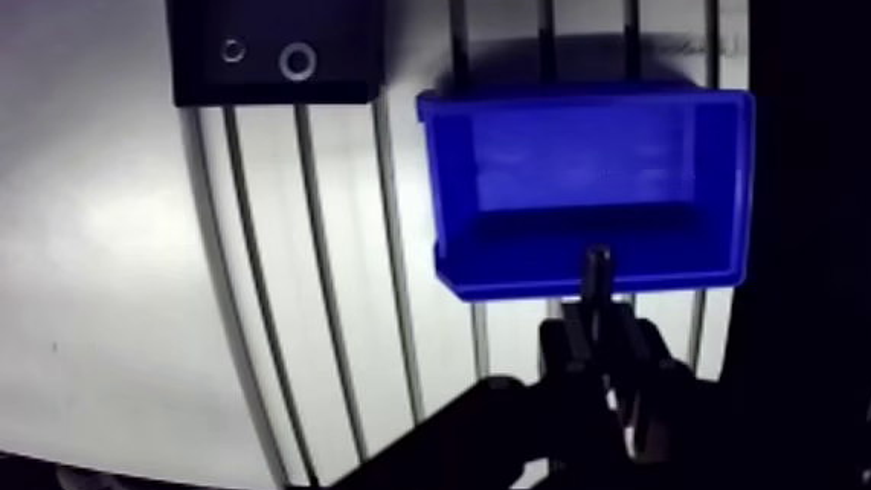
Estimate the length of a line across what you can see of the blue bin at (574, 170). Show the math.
Physical size ≈ 17.0 cm
Opposite edges: (433, 196), (750, 187)
Apparent size = √((750 - 433)² + (196 - 187)²) = 317 px
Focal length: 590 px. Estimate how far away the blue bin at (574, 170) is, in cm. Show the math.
Depth = focal length · physical size / apparent size = 590 · 17.0 / 317 = 31.6 cm
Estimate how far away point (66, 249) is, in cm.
36.4
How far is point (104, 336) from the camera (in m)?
0.39
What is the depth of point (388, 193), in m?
0.36
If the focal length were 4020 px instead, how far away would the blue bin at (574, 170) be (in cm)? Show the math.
Depth = focal length · physical size / apparent size = 4020 · 17.0 / 317 = 215.6 cm
